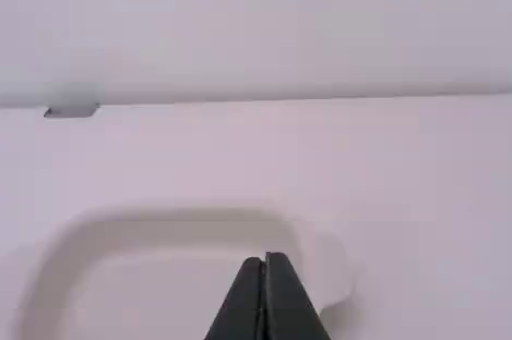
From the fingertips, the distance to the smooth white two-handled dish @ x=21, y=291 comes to 24.6 centimetres.
